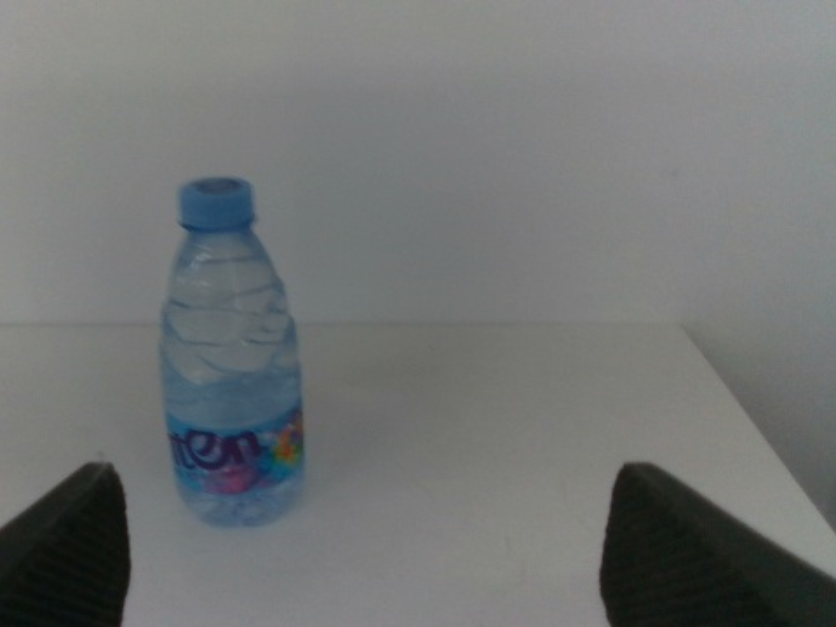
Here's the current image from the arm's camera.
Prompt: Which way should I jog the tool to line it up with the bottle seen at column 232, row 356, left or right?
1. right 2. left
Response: 2

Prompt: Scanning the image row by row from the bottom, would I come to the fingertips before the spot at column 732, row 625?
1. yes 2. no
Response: 2

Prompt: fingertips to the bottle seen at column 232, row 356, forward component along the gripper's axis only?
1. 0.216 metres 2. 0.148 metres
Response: 1

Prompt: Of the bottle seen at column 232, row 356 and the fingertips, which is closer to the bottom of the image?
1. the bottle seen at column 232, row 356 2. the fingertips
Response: 2

